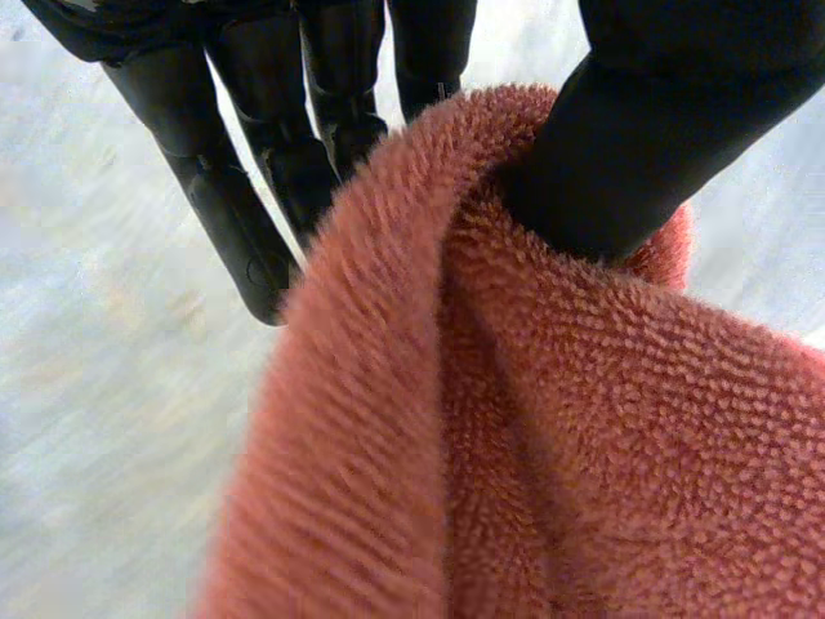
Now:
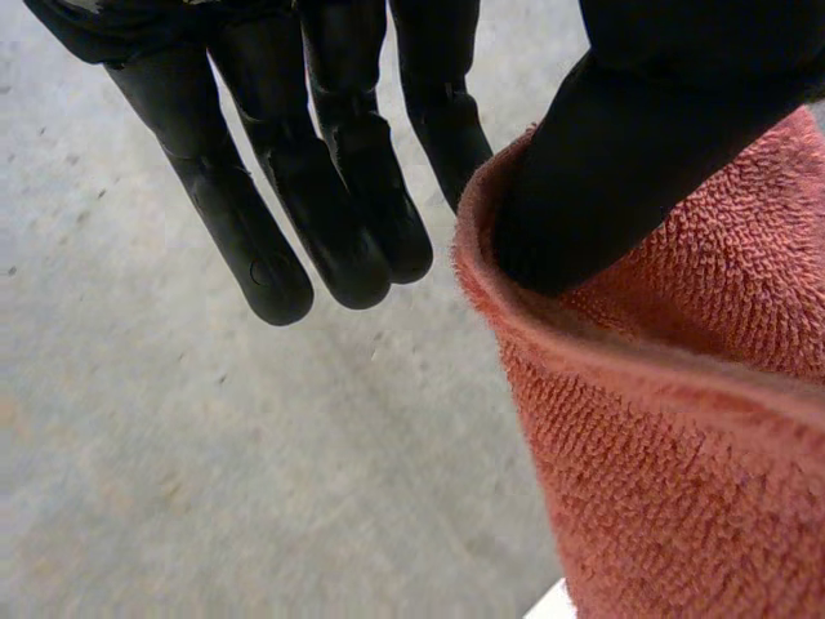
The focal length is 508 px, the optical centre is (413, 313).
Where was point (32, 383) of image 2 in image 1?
[38, 160]
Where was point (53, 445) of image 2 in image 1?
[59, 234]
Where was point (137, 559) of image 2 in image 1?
[148, 374]
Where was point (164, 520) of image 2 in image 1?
[181, 336]
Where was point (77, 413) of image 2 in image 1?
[89, 202]
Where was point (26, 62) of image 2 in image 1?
out of view
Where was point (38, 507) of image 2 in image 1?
[39, 300]
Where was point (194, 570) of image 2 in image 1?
[212, 396]
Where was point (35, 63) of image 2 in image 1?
out of view
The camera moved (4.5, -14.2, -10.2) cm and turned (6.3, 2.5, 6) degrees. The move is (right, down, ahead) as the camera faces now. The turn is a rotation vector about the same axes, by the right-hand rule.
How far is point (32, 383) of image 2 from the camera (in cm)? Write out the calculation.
In image 1: (38, 160)
Lens distortion: small
Corrected for the turn = (38, 160) rotated by (-6.3, -2.5, -6) degrees = (0, 256)
Shift in y = 256 − 383 = -127 px
Pixels from centre = 256 − 313 = -57 px
Depth = (focal length × move down − pixels from centre × move ahead) / shift = (508 × (-14.2) − (-57) × (-10.2)) / (-127) = (-7213.6 − 581.4) / (-127) = -7795 / (-127) = 61.4 cm
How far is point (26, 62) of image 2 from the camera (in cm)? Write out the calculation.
In image 1: out of view, so can't triangulate
Depth by eye ≈ 70.7 cm
